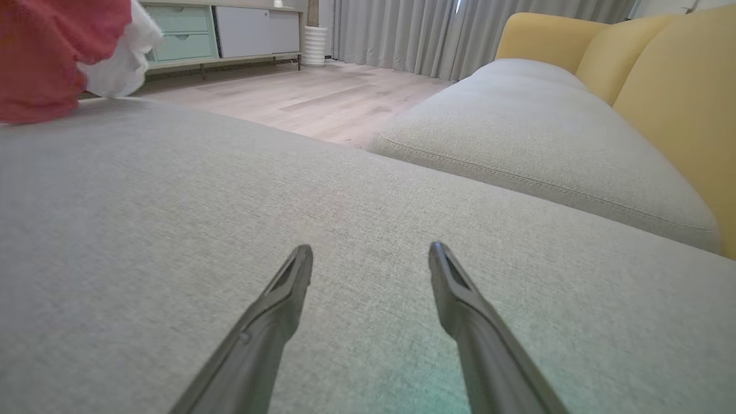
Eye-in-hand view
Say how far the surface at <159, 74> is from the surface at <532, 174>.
~263.4 cm.
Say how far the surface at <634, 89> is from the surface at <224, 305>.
~138.0 cm.
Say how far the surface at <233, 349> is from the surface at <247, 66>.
~326.6 cm.
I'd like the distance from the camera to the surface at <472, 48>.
~310.5 cm.
